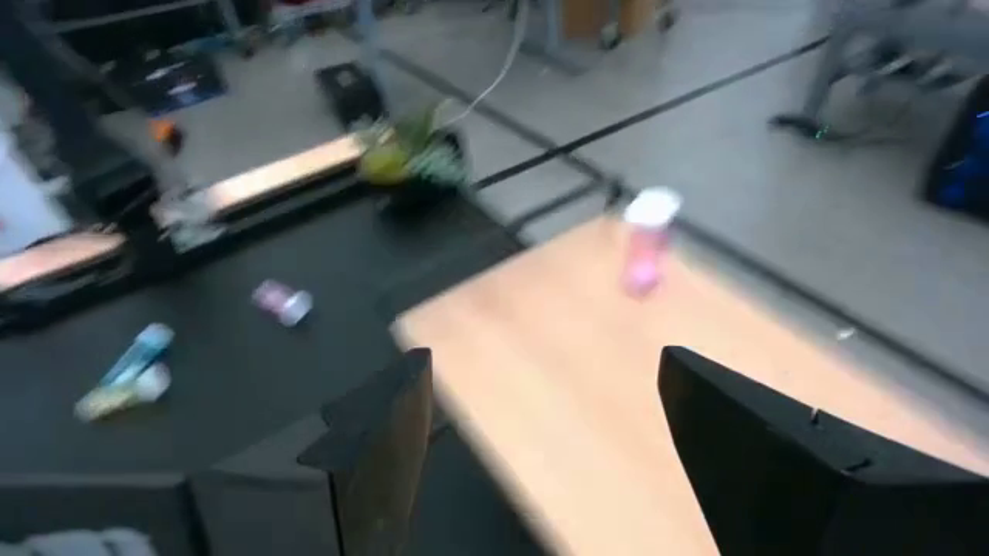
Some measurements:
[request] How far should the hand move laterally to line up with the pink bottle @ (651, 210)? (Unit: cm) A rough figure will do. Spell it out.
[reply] Eight centimetres to the right
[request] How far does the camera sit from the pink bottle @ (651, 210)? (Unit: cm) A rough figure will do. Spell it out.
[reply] Thirty centimetres
